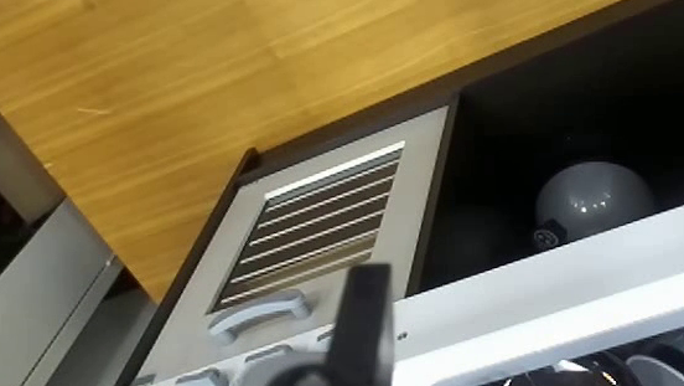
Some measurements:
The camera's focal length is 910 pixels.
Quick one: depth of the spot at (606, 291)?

22.9 inches

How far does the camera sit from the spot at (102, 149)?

49.9 inches

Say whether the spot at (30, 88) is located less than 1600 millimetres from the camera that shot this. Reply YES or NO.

YES

